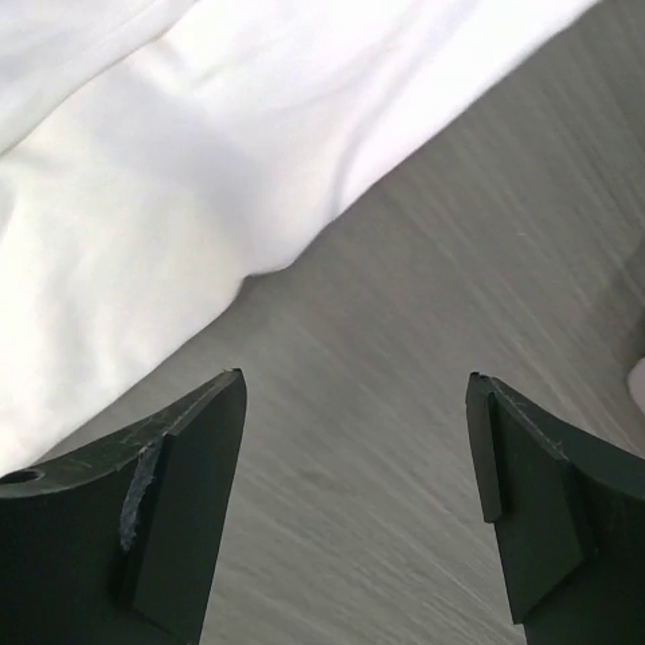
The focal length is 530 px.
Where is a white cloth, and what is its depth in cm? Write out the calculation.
Pixel: (194, 167)
Endpoints: (127, 57), (288, 264)
Size in the image = √((288 - 127)² + (264 - 57)²) = 262 px
Real size ≈ 10.6 cm
Depth = focal length · real size / size in the image = 530 · 10.6 / 262 = 21.4 cm
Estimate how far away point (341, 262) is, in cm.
26.9
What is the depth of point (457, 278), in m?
0.297
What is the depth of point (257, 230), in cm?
23.3
